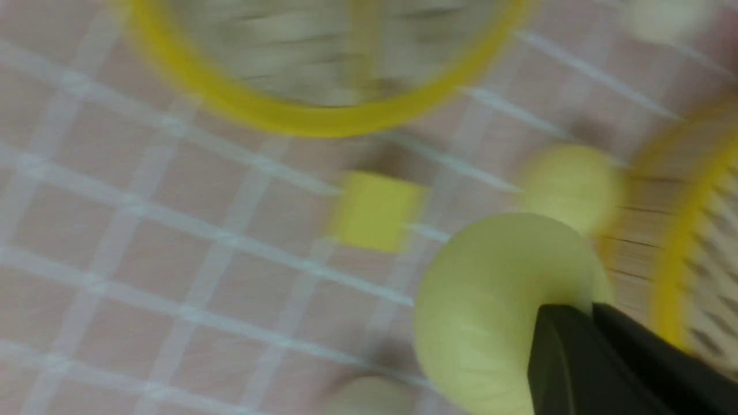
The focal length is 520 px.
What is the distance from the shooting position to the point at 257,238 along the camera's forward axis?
0.915 feet

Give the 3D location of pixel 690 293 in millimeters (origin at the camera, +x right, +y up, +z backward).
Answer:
(166, -42, -273)

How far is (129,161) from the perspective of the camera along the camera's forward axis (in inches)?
10.26

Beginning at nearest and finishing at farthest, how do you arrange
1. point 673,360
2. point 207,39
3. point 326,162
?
point 673,360
point 207,39
point 326,162

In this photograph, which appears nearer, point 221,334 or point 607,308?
point 607,308

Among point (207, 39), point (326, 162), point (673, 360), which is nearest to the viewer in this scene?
point (673, 360)

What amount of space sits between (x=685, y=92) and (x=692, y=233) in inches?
4.87

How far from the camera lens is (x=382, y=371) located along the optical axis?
11.88 inches

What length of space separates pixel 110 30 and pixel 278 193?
11.3cm

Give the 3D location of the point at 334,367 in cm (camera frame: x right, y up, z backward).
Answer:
(-2.1, -8.7, -29.3)

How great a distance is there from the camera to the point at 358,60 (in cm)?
26.3

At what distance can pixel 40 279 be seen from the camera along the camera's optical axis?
0.251 metres

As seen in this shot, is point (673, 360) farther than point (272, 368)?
No

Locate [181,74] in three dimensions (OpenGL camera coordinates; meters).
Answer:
(-0.090, 0.066, -0.247)

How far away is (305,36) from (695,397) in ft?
0.725

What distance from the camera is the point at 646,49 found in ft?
1.090

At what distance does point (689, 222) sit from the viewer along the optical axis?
0.265 m

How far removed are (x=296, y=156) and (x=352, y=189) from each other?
4.3cm

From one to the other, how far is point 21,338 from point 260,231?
12.3 centimetres

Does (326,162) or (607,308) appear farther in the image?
(326,162)

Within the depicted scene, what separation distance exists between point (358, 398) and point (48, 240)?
18.1cm

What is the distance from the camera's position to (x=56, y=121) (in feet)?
0.824

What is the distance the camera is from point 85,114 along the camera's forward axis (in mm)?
255
